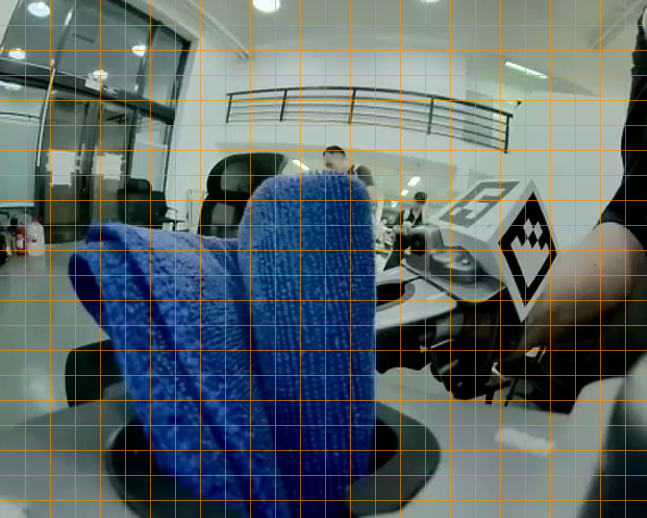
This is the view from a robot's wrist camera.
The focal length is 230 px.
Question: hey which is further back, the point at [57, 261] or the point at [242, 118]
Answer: point at [242, 118]

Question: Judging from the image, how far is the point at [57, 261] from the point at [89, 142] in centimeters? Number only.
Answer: 204

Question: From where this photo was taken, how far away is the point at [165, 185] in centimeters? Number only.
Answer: 401

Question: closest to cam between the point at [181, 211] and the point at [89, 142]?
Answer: point at [89, 142]

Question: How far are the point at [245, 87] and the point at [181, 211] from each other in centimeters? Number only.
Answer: 331

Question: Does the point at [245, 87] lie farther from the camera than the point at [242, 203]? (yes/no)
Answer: yes

